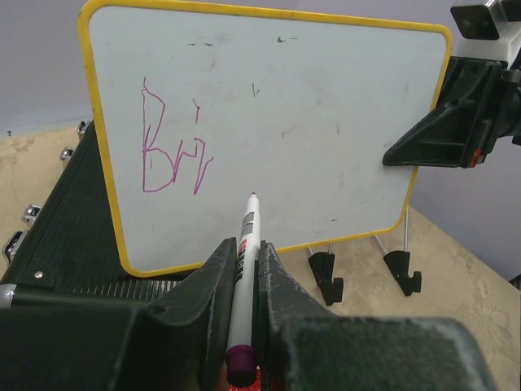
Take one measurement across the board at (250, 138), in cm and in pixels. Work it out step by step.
Actual span ≈ 25.9 cm
Edges: (98, 138), (397, 138)
Span in pixels = 397 - 98 = 299 px
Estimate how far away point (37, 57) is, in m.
0.407
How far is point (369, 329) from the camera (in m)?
0.034
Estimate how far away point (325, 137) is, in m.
0.278
